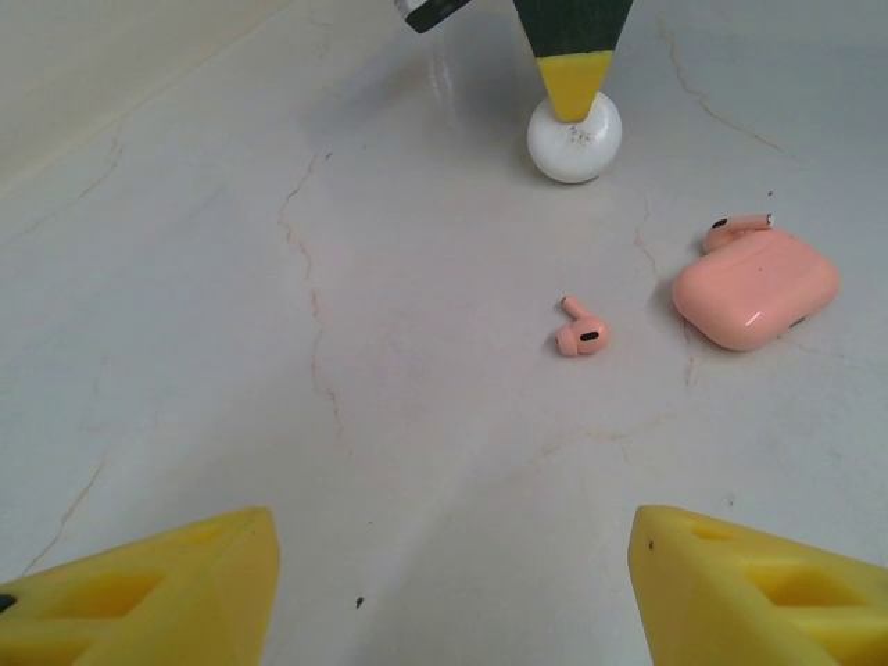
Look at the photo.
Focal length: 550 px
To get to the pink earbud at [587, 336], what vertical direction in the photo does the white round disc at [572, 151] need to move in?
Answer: down
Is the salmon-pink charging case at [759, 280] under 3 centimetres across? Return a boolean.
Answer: false
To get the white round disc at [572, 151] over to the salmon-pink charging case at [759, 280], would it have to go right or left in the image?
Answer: right
